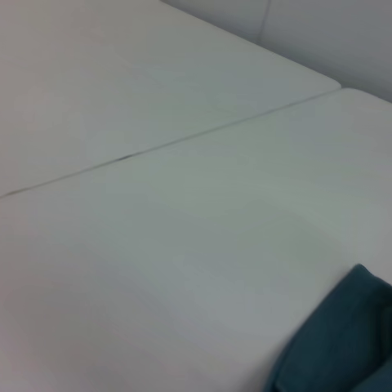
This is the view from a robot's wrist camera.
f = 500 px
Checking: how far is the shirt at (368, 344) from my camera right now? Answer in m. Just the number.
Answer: 0.31
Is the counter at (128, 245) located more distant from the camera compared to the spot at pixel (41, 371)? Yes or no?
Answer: Yes
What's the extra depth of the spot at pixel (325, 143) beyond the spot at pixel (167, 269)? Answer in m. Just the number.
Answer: 0.24
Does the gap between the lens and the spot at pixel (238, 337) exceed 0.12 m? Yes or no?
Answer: Yes
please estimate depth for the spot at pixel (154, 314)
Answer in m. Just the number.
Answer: 0.30
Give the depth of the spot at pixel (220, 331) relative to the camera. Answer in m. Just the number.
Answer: 0.30
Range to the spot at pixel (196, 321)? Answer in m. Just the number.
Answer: 0.30
